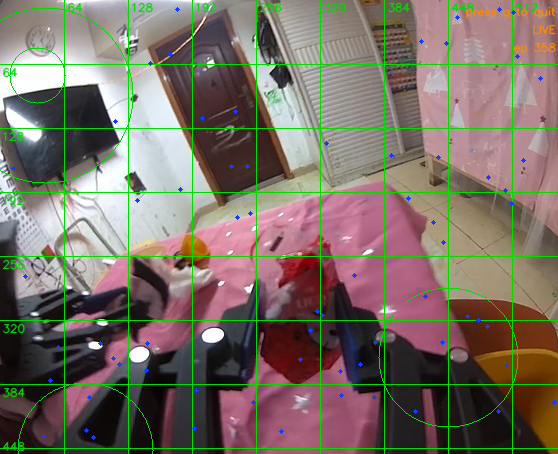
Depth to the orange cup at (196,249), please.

approximately 13.6 inches

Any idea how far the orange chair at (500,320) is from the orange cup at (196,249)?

approximately 24.6 inches

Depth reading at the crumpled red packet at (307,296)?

approximately 4.0 inches

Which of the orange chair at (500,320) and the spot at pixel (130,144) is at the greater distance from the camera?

the spot at pixel (130,144)

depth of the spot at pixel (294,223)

approximately 13.1 inches

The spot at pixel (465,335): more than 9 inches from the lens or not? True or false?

true

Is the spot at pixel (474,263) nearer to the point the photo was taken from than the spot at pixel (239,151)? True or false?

true

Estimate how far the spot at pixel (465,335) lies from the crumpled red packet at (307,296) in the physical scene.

approximately 20.3 inches

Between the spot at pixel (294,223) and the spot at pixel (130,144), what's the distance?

approximately 85.3 inches

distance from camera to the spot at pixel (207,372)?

approximately 2.4 inches

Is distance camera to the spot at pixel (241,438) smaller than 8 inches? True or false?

true

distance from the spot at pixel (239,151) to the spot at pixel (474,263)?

approximately 95.6 inches

